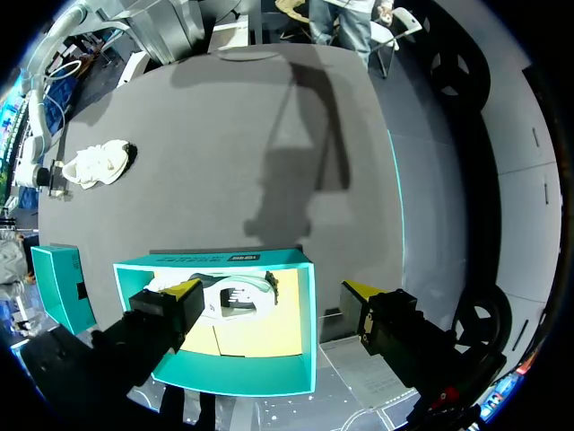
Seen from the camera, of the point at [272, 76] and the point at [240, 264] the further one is the point at [272, 76].
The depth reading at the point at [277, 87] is forty-two centimetres.
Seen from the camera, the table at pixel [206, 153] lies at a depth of forty-one centimetres.
